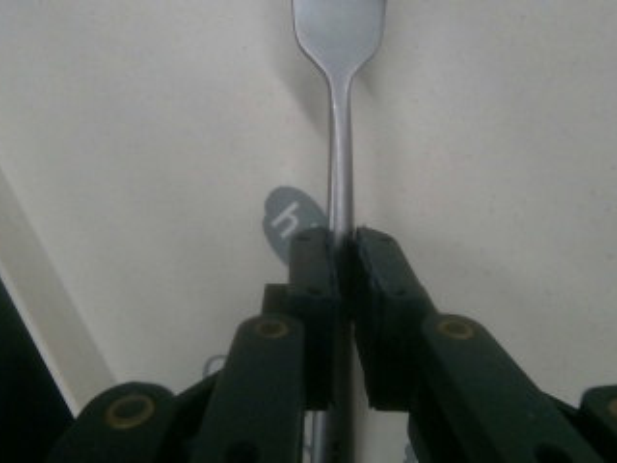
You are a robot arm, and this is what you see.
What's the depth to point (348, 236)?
0.096 metres
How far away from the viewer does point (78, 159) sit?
0.138 metres
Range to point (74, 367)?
0.128 metres
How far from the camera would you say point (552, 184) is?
0.114 metres
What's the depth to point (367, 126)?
0.123 metres
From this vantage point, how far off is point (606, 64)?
0.112 metres
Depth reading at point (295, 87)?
0.126 metres
